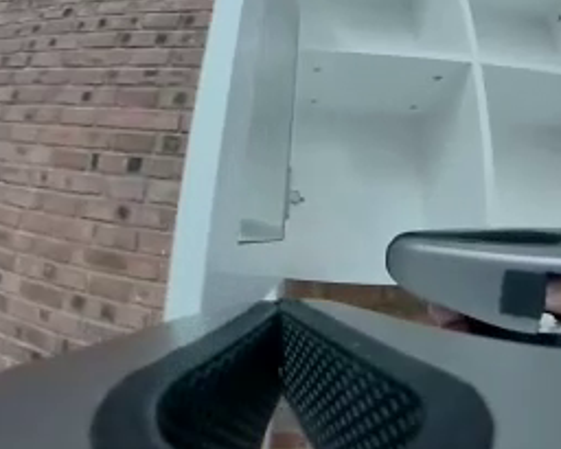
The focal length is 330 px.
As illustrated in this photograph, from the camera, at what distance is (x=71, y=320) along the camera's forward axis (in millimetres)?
729

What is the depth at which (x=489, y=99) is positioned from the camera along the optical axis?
0.516m

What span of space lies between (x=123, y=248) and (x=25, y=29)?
2.590 ft

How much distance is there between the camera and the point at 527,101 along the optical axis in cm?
50.8

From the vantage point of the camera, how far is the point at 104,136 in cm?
73.2

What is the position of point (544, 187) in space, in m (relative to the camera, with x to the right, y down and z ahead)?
(0.569, -0.048, 0.617)

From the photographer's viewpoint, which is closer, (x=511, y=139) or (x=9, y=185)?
(x=511, y=139)

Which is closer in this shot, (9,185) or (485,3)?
(485,3)

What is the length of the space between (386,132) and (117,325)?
72.0 centimetres

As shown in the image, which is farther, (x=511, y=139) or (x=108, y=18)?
(x=108, y=18)

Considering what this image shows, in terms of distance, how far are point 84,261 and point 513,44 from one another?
114.5cm

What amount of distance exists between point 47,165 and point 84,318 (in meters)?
0.393

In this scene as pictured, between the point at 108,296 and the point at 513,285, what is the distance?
782 millimetres

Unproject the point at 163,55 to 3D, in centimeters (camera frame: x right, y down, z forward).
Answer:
(-30.2, -41.5, 72.9)

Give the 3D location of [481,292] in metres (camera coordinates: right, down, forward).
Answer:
(0.083, 0.032, 0.133)

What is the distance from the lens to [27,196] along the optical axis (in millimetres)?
739

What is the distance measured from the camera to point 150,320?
0.720m

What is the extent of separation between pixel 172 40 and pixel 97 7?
0.994 ft

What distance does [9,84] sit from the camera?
75.1cm

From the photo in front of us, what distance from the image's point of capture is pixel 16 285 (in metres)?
0.737

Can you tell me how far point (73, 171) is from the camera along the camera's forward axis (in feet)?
2.410
